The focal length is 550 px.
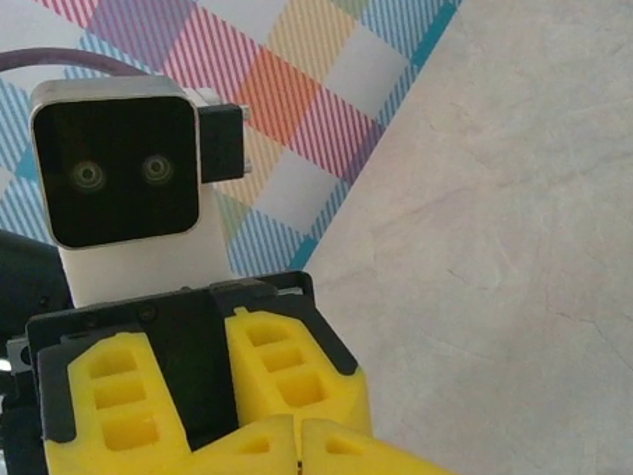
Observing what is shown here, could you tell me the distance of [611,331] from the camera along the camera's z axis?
0.327m

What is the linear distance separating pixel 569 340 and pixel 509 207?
12.7cm

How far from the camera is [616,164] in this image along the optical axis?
0.374 meters

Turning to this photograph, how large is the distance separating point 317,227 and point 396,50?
24.6 centimetres

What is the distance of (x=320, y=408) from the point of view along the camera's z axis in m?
0.117

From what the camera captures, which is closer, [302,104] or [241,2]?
[241,2]

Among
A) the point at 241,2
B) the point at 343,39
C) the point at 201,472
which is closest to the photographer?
the point at 201,472

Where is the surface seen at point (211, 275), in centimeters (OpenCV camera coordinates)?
(-3.4, 1.2, 17.7)

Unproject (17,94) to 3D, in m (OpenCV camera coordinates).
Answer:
(-0.315, -0.151, 0.562)

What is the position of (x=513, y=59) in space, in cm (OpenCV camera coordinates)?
(18.1, -16.4, 51.3)

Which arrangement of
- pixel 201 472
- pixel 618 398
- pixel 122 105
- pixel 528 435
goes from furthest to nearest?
pixel 528 435, pixel 618 398, pixel 122 105, pixel 201 472

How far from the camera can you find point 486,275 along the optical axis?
425 mm

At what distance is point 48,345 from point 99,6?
0.529 m

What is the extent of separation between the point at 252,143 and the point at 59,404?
0.578 m

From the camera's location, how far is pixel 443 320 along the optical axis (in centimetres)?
44.3

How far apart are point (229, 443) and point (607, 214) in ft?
1.152

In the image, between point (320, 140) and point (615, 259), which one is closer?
point (615, 259)

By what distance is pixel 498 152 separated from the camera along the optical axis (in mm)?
474

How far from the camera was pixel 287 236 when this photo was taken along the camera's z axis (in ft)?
2.384

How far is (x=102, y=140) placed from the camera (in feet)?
0.470

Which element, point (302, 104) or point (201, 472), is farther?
point (302, 104)

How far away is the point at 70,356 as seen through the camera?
13.0 centimetres

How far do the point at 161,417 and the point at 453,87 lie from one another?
53.1 centimetres
